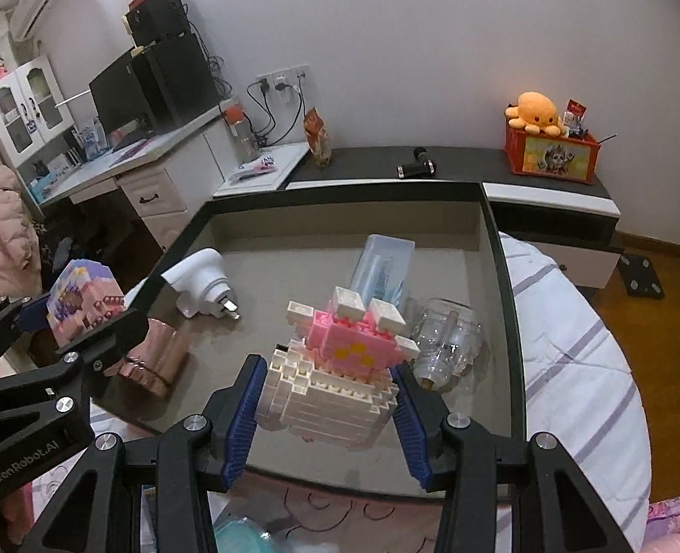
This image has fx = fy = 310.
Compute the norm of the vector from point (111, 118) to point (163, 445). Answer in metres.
Going straight from point (111, 118) to point (163, 445) covers 1.833 m.

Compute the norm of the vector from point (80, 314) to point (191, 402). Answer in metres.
Going straight from point (80, 314) to point (191, 402) covers 0.121 m.

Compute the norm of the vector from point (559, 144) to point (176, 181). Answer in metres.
Going straight from point (559, 144) to point (176, 181) covers 1.296 m.

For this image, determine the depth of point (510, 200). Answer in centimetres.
Point (510, 200) appears at a camera distance of 80.9 cm.

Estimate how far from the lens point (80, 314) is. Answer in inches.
Seen from the camera, point (80, 314) lies at a depth of 4.4 in.

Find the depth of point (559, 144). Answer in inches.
Point (559, 144) has a depth from the camera of 29.7 in.

